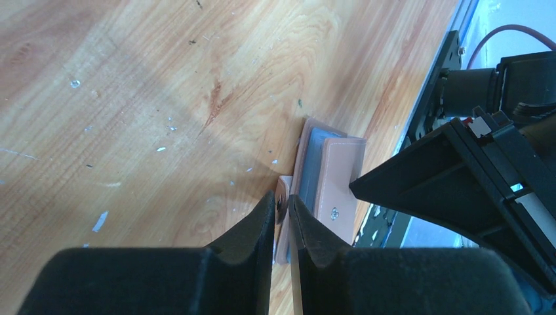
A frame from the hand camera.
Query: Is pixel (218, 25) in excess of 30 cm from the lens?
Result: no
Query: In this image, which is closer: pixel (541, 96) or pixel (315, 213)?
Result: pixel (315, 213)
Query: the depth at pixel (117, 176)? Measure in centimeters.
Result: 11.6 cm
